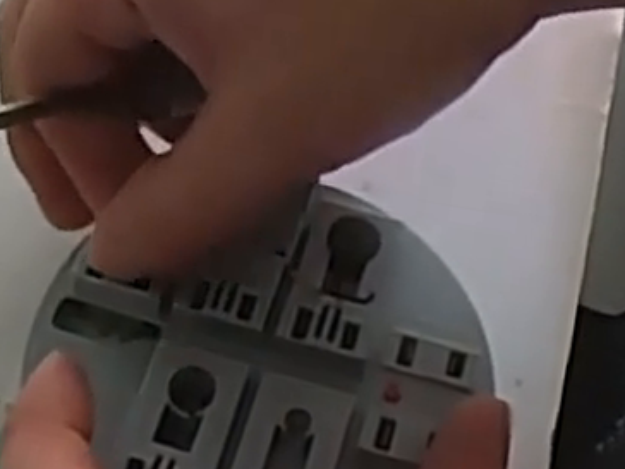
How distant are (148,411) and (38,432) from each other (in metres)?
0.045

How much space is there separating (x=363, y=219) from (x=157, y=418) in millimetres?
67

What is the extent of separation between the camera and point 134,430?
269 mm

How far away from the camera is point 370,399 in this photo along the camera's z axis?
0.275m

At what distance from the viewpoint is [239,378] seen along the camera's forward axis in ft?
0.910

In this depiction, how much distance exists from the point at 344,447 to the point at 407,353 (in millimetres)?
25

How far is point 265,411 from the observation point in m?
0.274

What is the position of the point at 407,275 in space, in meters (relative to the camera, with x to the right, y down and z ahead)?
(0.022, 0.009, 0.293)

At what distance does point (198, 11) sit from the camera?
24.1 centimetres

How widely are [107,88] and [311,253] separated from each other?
2.41 inches

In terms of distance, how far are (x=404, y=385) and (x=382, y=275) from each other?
28 millimetres

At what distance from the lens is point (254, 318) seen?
283mm

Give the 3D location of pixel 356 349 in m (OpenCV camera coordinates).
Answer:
(0.010, 0.025, 0.280)

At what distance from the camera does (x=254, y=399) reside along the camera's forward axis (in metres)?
0.275

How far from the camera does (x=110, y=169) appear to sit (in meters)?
0.277

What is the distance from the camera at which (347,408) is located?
27.6 cm

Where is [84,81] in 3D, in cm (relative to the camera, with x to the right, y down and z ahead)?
(-4.8, -3.2, 26.6)

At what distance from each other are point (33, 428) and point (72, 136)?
71 millimetres
